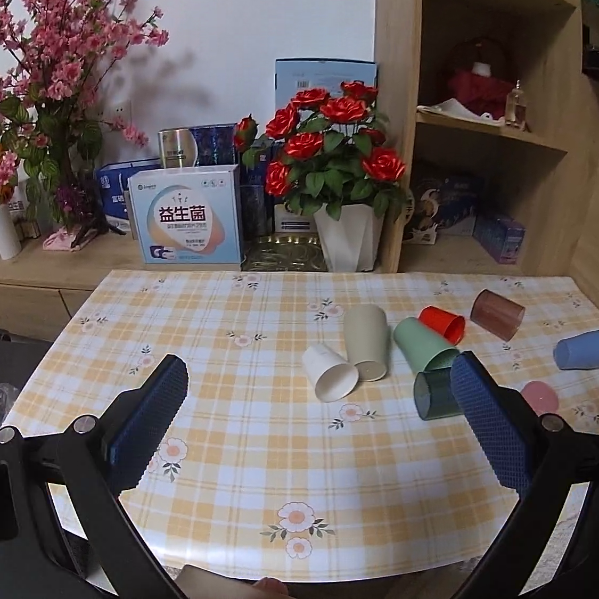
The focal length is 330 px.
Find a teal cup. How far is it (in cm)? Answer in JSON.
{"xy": [427, 350], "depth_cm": 42.7}
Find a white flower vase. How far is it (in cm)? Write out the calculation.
Pixel: (350, 242)
Endpoints: (320, 239), (379, 237)
Size in pixels = √((379 - 320)² + (239 - 237)²) = 59 px
Actual size ≈ 13.1 cm
Depth = focal length · actual size / size in pixels = 330 · 13.1 / 59 = 73.3 cm
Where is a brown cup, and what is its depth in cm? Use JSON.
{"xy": [498, 314], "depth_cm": 51.9}
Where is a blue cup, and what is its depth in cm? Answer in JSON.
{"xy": [590, 350], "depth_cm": 41.0}
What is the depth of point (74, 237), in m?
0.880
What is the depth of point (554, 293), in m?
0.663
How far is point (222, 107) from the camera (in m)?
0.876
